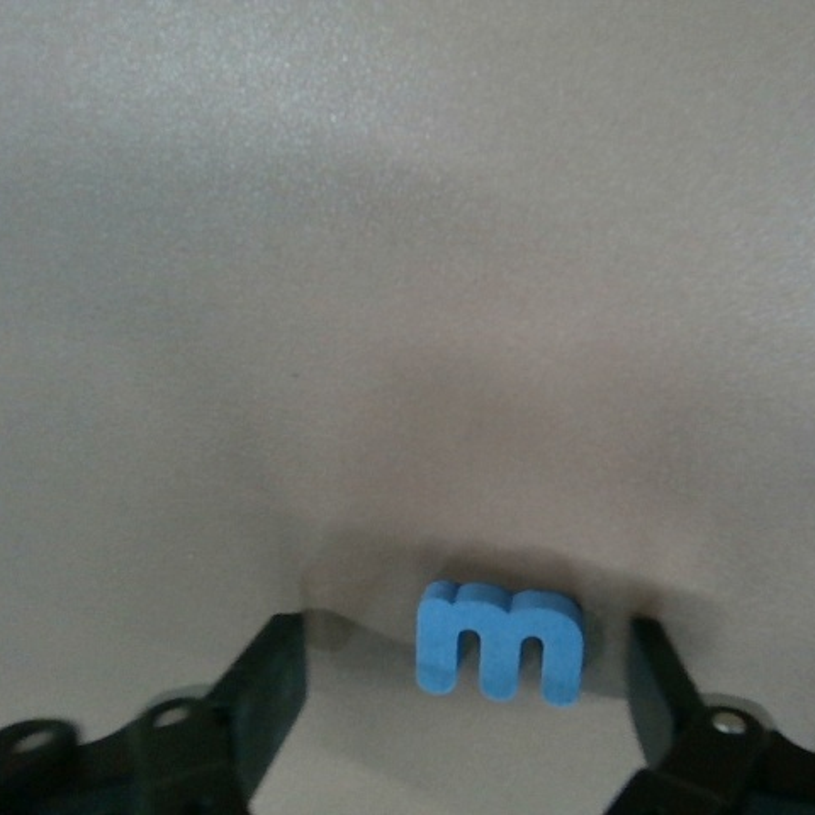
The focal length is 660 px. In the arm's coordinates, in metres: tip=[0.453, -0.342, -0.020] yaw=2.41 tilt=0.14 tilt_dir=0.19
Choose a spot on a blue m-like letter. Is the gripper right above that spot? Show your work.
Blue m-like letter: at (506, 618)
Spot straight below the gripper: (464, 663)
Error right in the image ~ 0.013 m
Error up in the image ~ 0.025 m
Image right, in the arm's axes = (cos(yaw), sin(yaw)) = (cos(2.41), sin(2.41)) = (-0.744, 0.668)
Image up, in the arm's axes = (-sin(yaw), cos(yaw)) = (-0.668, -0.744)
Move = error right * image right + error up * image up = 0.013 * (-0.744, 0.668) + 0.025 * (-0.668, -0.744) = (-0.026, -0.010) m
Goal = tip + move = (0.453, -0.342) + (-0.026, -0.010) = (0.427, -0.352) m
Distance to move = sqrt((-0.026)**2 + (-0.010)**2) = 0.028 m
Lined up (within 0.02 m)? 0.028 >= 0.02, so no
